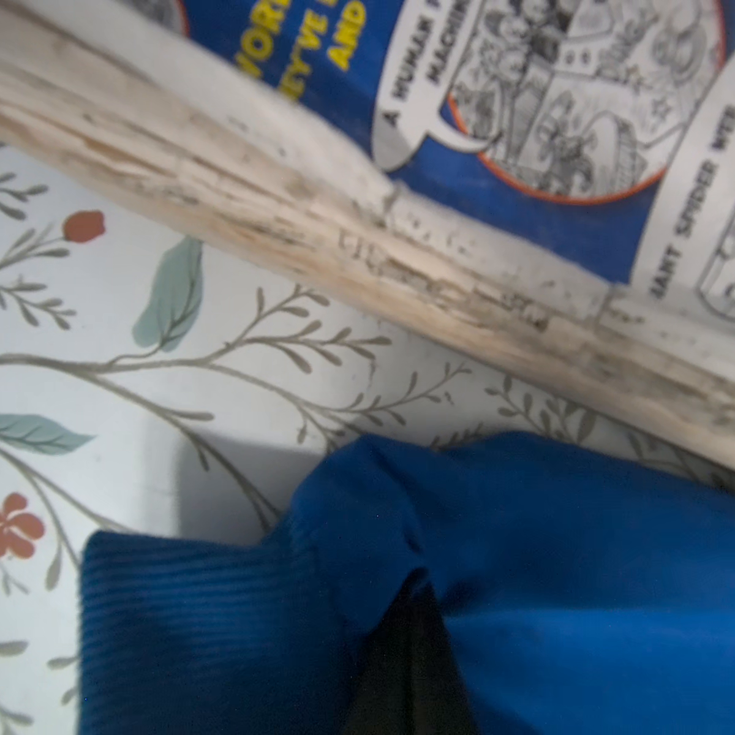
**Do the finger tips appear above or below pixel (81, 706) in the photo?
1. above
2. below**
1.

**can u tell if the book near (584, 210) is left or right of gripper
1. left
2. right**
2.

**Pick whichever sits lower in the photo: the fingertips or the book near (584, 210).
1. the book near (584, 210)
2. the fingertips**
2.

